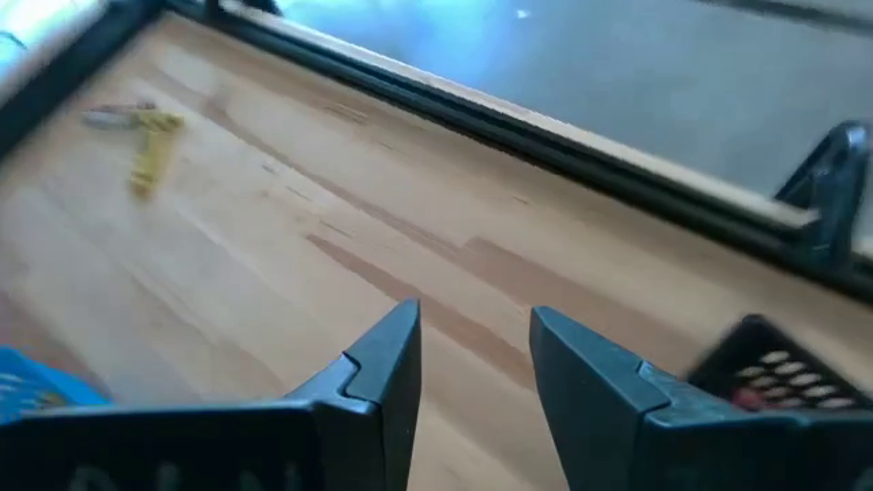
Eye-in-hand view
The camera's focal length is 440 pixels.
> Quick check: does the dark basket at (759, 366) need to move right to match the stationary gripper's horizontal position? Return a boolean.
False
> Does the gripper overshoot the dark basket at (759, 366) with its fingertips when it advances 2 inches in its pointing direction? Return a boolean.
False
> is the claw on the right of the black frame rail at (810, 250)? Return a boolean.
False
